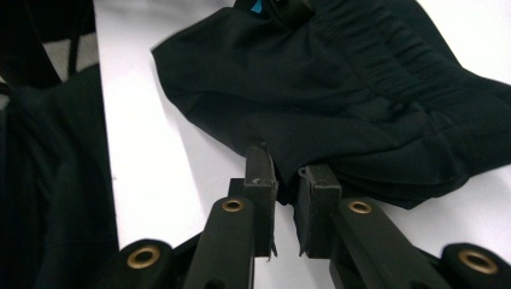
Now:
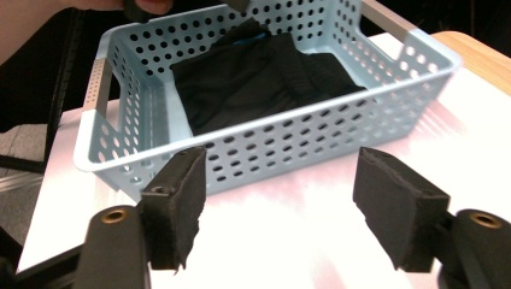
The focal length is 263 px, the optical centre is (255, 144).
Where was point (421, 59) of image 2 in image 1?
out of view
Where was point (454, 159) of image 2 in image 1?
out of view
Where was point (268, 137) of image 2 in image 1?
out of view
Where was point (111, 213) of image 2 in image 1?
on the gripper
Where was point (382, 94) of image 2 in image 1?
out of view
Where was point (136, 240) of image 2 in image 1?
on the gripper
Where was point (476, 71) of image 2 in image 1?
out of view
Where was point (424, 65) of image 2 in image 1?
out of view
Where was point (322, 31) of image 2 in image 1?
out of view
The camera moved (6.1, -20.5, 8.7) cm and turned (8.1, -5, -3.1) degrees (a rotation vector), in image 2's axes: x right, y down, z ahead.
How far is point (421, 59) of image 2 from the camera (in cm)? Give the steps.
Match in image 1: out of view, so can't triangulate
Depth ≈ 23.1 cm
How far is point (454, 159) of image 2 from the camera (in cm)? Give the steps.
Match in image 1: out of view, so can't triangulate
Depth ≈ 24.2 cm
